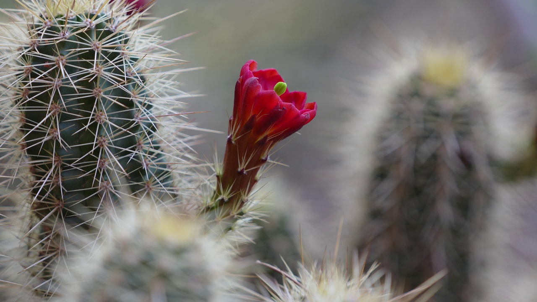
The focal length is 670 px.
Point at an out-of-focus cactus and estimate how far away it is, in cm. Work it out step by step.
Pixel: (341, 285)
Endpoints: (264, 284), (436, 287)
Apparent size = √((436 - 264)² + (287 - 284)²) = 172 px
Physical size ≈ 6.6 cm
Depth = focal length · physical size / apparent size = 670 · 6.6 / 172 = 25.7 cm
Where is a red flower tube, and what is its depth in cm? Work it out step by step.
Pixel: (258, 128)
Endpoints: (226, 202), (279, 74)
Apparent size = √((279 - 226)² + (202 - 74)²) = 139 px
Physical size ≈ 4.8 cm
Depth = focal length · physical size / apparent size = 670 · 4.8 / 139 = 23.1 cm
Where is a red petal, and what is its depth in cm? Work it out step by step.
Pixel: (248, 99)
Endpoints: (241, 122), (254, 77)
Apparent size = √((254 - 241)² + (122 - 77)²) = 47 px
Physical size ≈ 1.6 cm
Depth = focal length · physical size / apparent size = 670 · 1.6 / 47 = 22.8 cm
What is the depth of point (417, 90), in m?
0.36
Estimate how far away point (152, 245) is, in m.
0.23
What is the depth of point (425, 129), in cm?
35.5
